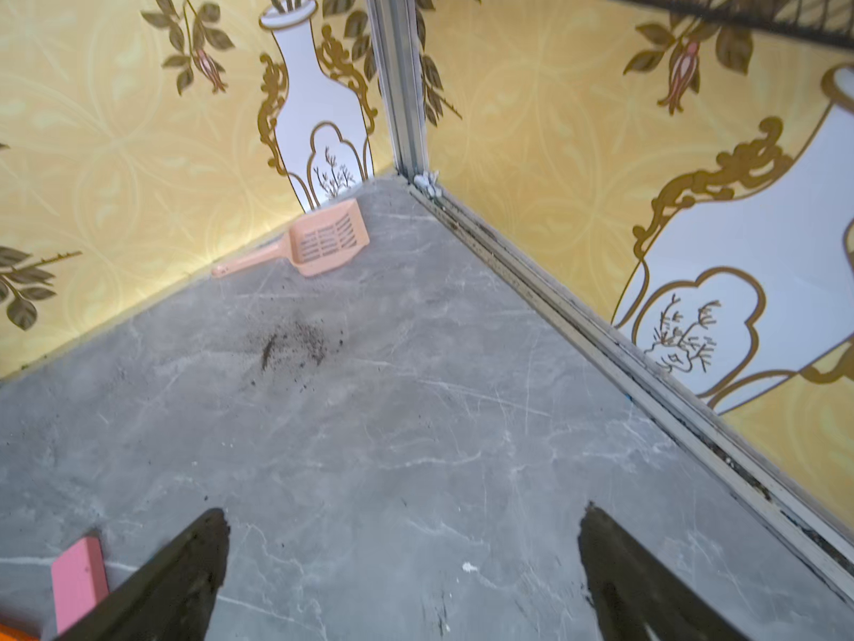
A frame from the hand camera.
In the gripper's camera frame, the direction toward the pink block is down.
The off-center distance of the pink block from the gripper centerline is 26.1 cm left.
The pink block lies ahead of the gripper tips, along the gripper axis, by 11.2 cm.
